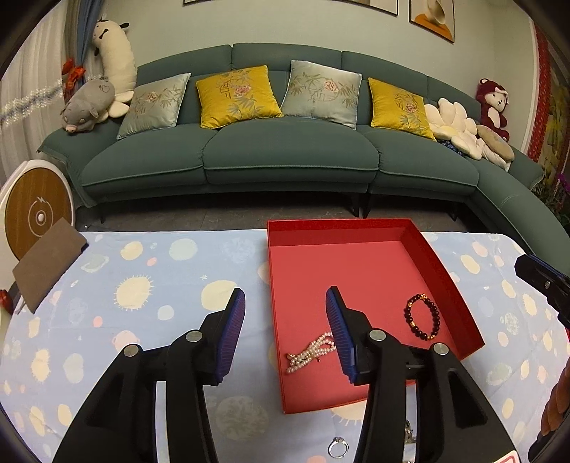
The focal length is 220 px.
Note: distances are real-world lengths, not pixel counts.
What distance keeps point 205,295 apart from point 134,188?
0.812m

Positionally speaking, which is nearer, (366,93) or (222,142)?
(222,142)

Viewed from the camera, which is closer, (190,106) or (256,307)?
(256,307)

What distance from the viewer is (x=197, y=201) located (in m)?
1.134

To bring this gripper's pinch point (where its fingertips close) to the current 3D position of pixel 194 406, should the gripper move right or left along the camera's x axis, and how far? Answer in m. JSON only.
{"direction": "left", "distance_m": 0.026}

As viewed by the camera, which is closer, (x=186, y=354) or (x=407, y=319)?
(x=186, y=354)

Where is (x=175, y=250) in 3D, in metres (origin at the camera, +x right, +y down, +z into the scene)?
(-0.178, 0.018, 0.322)

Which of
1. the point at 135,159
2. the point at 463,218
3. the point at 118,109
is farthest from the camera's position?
the point at 463,218

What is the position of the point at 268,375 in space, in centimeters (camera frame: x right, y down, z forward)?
(-1.8, 14.1, 19.6)

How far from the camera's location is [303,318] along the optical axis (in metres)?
0.249

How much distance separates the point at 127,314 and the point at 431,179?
112.5 centimetres

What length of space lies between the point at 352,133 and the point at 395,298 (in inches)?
33.78

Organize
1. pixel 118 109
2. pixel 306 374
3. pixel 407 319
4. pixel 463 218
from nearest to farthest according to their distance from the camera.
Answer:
1. pixel 306 374
2. pixel 407 319
3. pixel 118 109
4. pixel 463 218

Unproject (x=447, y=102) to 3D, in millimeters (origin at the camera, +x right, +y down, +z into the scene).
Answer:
(1154, -985, 1028)

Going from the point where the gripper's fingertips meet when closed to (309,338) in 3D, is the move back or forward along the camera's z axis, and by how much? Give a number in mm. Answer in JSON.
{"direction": "forward", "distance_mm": 99}

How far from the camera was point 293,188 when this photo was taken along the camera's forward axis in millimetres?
876

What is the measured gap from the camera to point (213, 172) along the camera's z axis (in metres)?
0.786

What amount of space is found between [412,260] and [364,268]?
9.5 centimetres

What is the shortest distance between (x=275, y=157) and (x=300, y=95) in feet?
1.725

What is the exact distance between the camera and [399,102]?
38.73 inches

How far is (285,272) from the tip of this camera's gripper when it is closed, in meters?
0.170

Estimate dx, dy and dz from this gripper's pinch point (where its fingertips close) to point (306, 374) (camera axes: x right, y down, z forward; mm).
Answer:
(22, 105, 67)

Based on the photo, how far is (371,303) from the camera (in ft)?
0.871

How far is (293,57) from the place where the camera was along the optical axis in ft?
3.362

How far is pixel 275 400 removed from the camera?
0.176 meters

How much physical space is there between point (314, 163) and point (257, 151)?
0.215m

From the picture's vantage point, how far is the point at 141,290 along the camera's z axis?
26.0 centimetres
